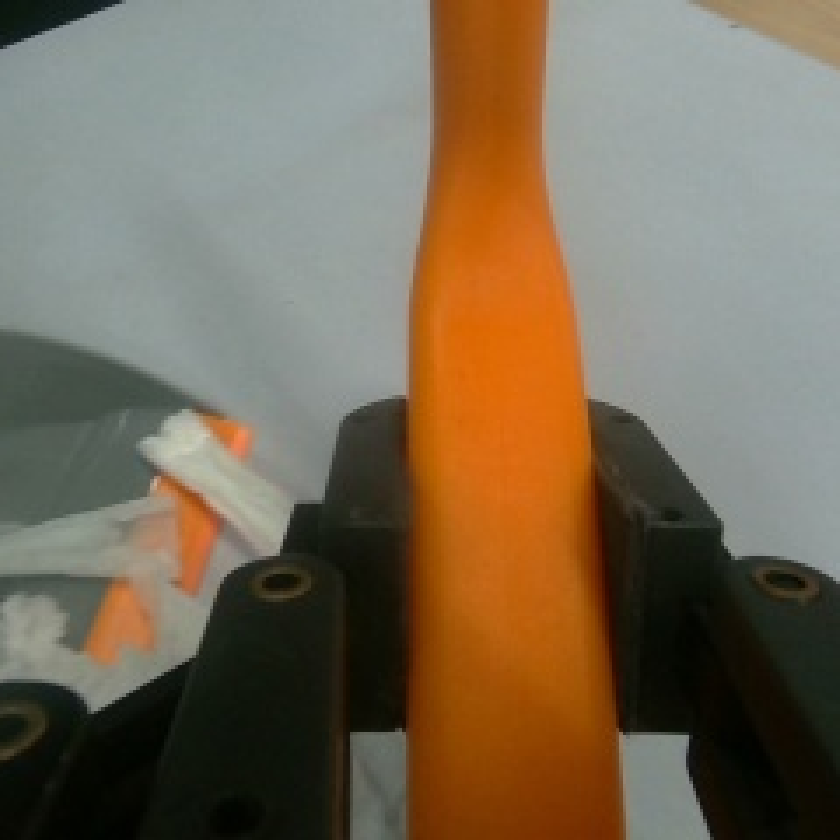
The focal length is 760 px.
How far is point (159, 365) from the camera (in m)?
0.212
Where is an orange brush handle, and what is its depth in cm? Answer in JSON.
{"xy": [516, 743], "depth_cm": 7.5}
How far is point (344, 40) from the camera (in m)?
0.305
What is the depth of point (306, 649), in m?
0.062
